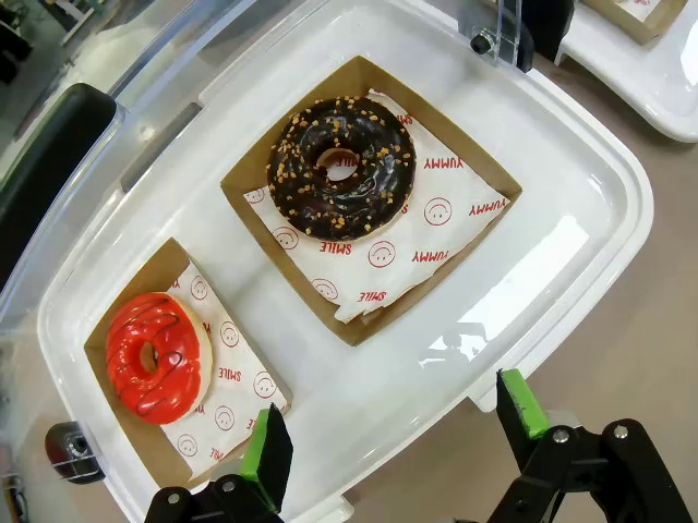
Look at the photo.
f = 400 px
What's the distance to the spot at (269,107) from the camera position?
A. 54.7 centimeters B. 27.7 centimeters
B
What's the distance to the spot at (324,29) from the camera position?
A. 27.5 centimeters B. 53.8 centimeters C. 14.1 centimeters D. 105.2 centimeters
A
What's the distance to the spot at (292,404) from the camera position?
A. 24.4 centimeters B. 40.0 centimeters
A
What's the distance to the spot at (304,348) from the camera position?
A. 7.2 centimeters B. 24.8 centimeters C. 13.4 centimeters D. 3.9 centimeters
B
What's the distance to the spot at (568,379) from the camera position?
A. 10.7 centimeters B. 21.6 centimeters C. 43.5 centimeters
B
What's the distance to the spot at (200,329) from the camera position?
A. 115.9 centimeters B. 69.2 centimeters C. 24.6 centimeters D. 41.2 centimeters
C
